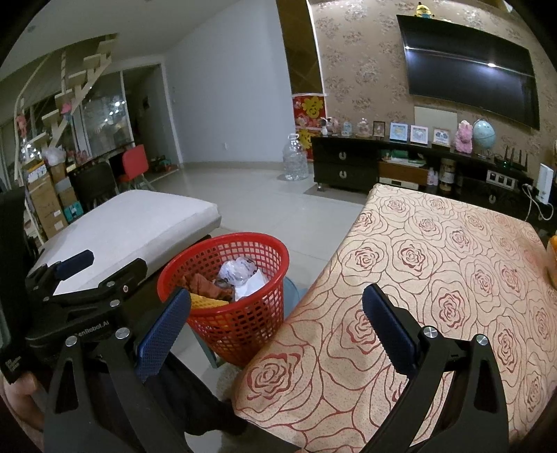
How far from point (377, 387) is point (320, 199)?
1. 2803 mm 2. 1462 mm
2.
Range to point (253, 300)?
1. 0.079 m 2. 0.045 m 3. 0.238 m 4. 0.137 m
3.
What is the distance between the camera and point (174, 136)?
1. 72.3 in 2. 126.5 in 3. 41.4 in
2.
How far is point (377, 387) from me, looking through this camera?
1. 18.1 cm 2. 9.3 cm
1.
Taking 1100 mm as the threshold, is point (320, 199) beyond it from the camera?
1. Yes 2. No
1.
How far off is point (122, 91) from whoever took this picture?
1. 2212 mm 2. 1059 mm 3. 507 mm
1.
